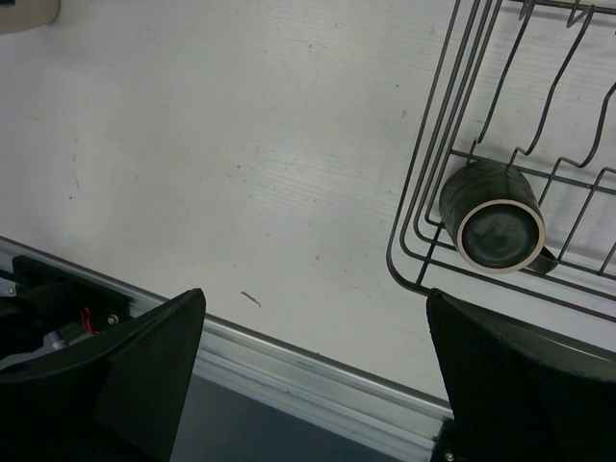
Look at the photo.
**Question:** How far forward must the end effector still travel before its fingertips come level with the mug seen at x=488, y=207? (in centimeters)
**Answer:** 7.9 centimeters in the pointing direction.

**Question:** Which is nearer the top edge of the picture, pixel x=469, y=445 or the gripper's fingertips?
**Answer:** The gripper's fingertips are closer to the top edge than pixel x=469, y=445.

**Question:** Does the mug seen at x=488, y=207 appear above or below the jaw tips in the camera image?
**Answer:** In the camera image, the mug seen at x=488, y=207 is above the jaw tips.

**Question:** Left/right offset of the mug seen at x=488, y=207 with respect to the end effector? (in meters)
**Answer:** It comes to 0.106 meters to the right.

